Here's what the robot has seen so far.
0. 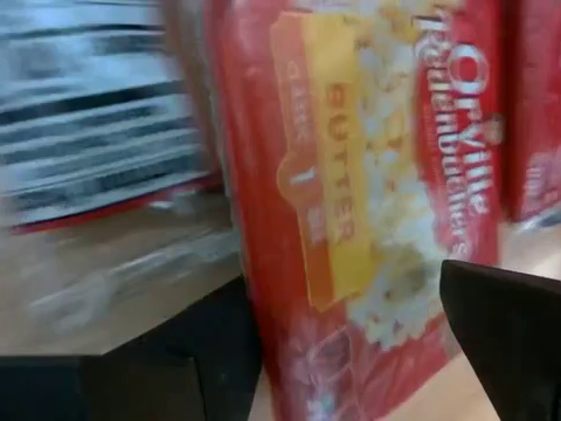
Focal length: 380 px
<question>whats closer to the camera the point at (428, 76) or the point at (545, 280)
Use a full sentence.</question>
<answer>Of the point at (545, 280) and the point at (428, 76), the one nearer the lens is the point at (545, 280).</answer>
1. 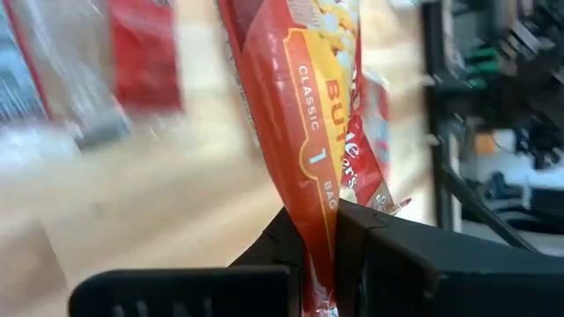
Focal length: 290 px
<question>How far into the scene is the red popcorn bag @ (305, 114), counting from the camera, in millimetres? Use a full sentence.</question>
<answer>The camera's distance to the red popcorn bag @ (305, 114) comes out to 75 mm.</answer>
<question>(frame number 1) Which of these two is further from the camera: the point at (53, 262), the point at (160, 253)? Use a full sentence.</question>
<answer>Of the point at (53, 262) and the point at (160, 253), the camera is farther from the point at (160, 253).</answer>
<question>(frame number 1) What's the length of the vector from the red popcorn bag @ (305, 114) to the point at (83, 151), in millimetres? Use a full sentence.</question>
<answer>A straight line from the red popcorn bag @ (305, 114) to the point at (83, 151) would be 128 mm long.</answer>
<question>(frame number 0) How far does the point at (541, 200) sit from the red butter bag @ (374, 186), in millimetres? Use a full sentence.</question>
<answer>distance from the red butter bag @ (374, 186) to the point at (541, 200) is roughly 102 mm</answer>
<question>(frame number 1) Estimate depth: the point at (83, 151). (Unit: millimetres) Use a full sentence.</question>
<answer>The distance between the lens and the point at (83, 151) is 144 mm.</answer>
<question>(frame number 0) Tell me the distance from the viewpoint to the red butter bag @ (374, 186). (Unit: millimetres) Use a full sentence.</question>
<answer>The red butter bag @ (374, 186) appears at a camera distance of 97 mm.</answer>
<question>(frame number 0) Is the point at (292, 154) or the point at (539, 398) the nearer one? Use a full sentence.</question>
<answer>In the depth comparison of the point at (292, 154) and the point at (539, 398), the closer one is the point at (539, 398).</answer>
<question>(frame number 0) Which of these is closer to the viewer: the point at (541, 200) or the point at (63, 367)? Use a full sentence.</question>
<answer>The nearer to the camera, of the point at (541, 200) and the point at (63, 367), is the point at (63, 367).</answer>
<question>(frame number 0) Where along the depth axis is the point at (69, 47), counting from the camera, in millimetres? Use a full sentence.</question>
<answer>The depth of the point at (69, 47) is 76 mm.</answer>
